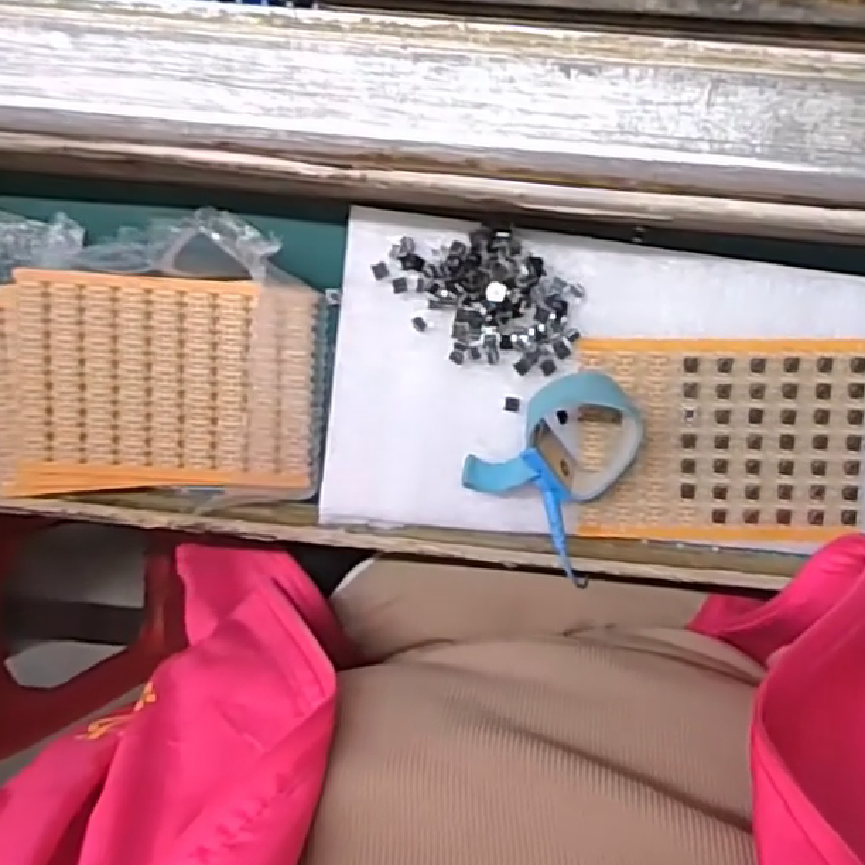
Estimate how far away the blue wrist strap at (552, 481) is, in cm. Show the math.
Opposite edges: (598, 370), (488, 494)
Actual size ~ 7.0 cm
Apparent size = sqrt((598 - 488)**2 + (494 - 370)**2) = 166 px
Focal length ~ 860 px
Depth = focal length * actual size / apparent size = 860 * 7.0 / 166 = 36.3 cm
